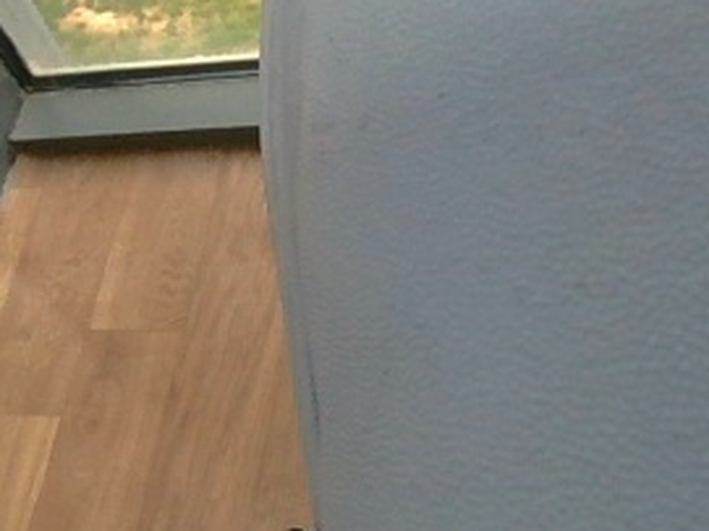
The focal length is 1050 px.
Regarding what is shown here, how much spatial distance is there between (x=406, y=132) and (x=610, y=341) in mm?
20

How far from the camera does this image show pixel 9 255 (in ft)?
3.652

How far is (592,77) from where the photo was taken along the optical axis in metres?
0.070

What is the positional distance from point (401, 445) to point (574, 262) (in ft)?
0.058

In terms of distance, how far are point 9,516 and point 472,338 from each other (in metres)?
0.943

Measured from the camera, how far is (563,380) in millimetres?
68

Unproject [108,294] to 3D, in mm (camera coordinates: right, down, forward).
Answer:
(-252, 30, 1054)

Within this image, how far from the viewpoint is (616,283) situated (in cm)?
6.8

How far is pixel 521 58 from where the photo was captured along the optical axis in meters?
0.071

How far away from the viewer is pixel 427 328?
0.073 metres

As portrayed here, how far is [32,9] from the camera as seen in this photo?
1060 millimetres

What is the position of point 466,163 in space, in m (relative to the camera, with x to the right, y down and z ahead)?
(0.007, -0.007, 0.072)

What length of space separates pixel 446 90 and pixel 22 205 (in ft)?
3.760

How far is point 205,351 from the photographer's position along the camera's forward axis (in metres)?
0.988

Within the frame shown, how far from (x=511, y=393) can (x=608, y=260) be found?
0.011 metres

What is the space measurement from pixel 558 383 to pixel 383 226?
0.055 feet

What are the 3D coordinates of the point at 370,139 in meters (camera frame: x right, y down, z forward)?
(0.001, -0.009, 0.077)

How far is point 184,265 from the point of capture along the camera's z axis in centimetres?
105.6
